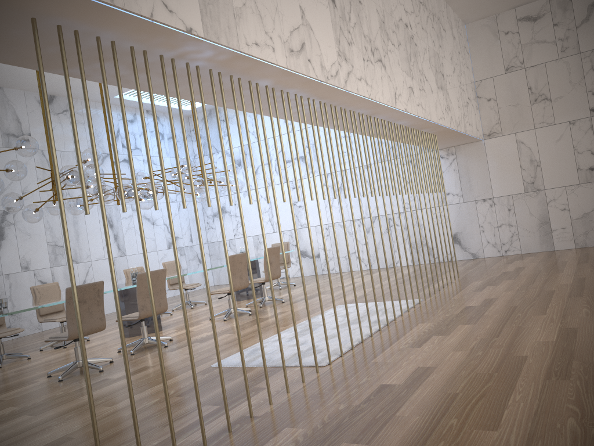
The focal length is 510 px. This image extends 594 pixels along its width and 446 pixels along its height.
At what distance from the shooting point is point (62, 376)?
561cm

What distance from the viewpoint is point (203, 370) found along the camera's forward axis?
5076mm

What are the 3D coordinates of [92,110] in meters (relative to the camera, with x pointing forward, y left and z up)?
(12.20, 4.85, 2.66)

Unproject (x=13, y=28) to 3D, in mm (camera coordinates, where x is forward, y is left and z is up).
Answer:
(2711, 1494, 1023)

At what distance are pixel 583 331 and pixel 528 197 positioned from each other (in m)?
6.82

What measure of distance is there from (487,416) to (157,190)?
623cm

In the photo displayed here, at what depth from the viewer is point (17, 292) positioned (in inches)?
396

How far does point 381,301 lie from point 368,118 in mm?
2798

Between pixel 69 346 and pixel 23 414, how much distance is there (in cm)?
358

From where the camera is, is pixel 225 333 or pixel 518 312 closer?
pixel 518 312

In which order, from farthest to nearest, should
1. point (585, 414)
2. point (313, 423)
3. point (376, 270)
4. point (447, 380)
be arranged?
point (376, 270)
point (447, 380)
point (313, 423)
point (585, 414)

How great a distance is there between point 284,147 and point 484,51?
529cm

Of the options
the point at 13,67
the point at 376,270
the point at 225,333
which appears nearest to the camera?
the point at 225,333

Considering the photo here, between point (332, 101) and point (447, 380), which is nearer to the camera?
point (447, 380)

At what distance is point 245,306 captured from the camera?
928 cm

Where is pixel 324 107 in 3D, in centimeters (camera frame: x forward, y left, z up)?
(521, -28, 117)

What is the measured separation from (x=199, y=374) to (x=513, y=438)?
3102 mm

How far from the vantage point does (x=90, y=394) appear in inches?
98.5

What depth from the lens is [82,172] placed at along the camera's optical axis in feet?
8.65

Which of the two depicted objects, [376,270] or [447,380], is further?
[376,270]

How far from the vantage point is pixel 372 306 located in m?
7.07

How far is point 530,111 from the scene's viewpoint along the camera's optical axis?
10.5 meters

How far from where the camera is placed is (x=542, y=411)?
9.49ft
